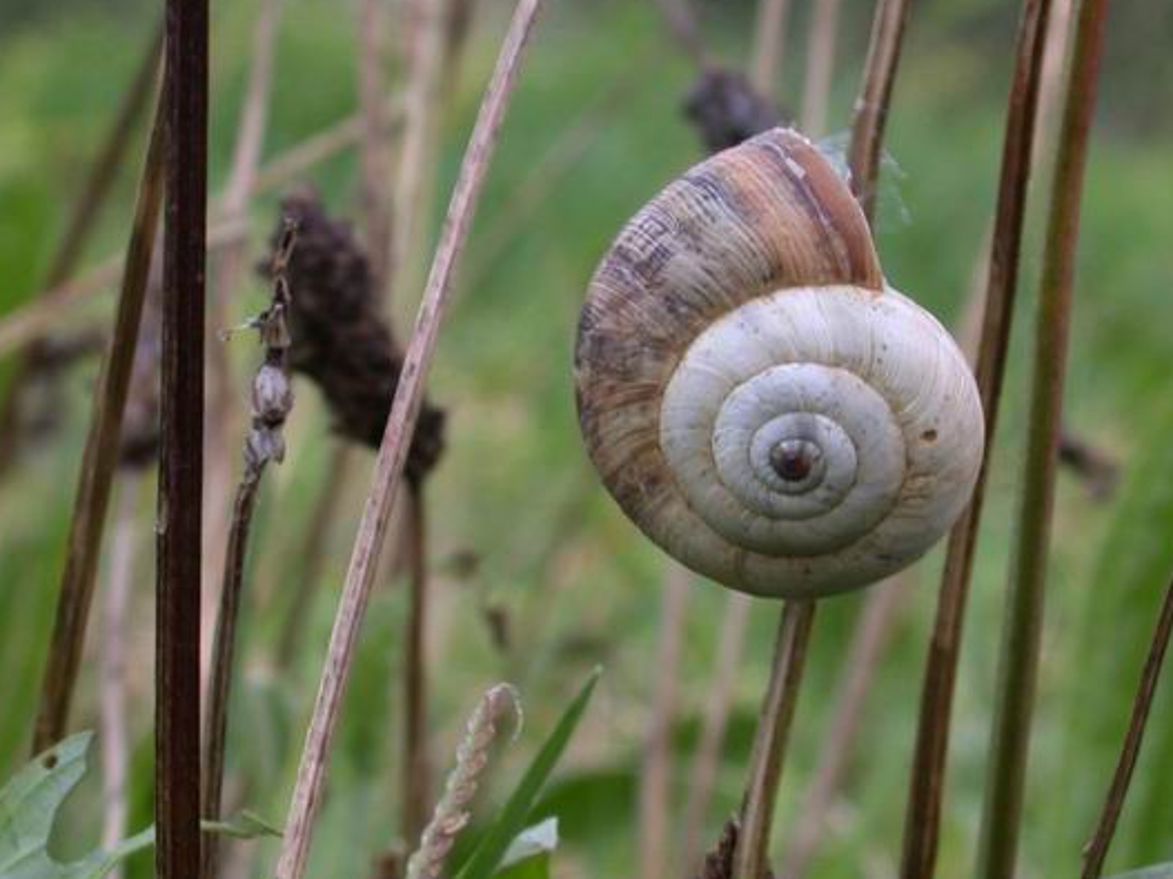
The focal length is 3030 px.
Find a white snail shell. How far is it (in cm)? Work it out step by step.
Pixel: (771, 383)
Endpoints: (677, 183), (864, 584)
Span in the image = sqrt((864 - 677)^2 + (584 - 183)^2) = 442 px
Physical span ≈ 1.9 cm
Distance = focal length * physical span / span in the image = 3030 * 1.9 / 442 = 13.0 cm
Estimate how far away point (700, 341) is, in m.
0.131
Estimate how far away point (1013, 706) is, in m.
0.142
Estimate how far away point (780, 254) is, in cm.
13.0
